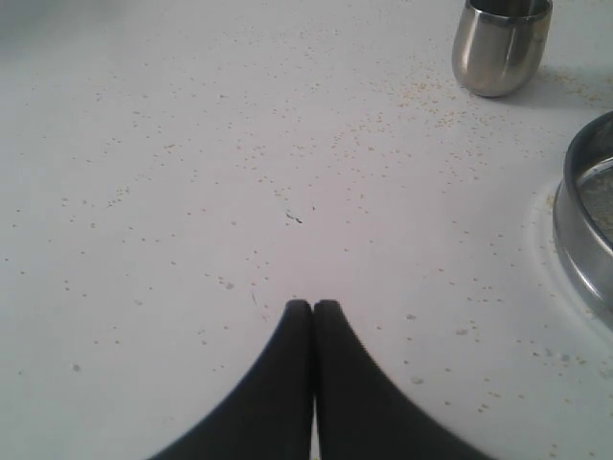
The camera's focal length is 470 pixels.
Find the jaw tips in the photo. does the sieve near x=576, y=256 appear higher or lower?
higher
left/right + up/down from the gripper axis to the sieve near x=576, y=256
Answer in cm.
right by 15.2cm, down by 4.8cm
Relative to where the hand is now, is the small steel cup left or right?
right
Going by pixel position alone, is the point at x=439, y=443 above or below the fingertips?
below
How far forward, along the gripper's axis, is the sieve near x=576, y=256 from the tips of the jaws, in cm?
14.3cm
